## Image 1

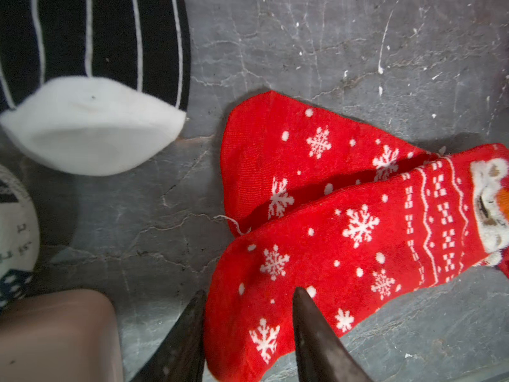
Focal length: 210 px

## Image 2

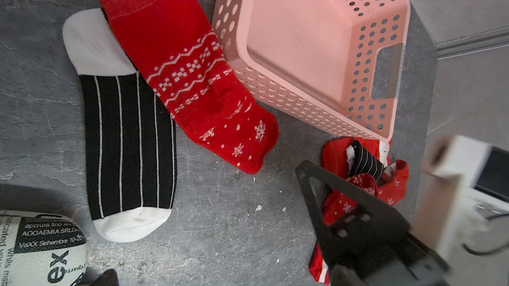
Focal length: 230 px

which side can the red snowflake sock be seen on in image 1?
right
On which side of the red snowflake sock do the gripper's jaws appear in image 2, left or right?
right
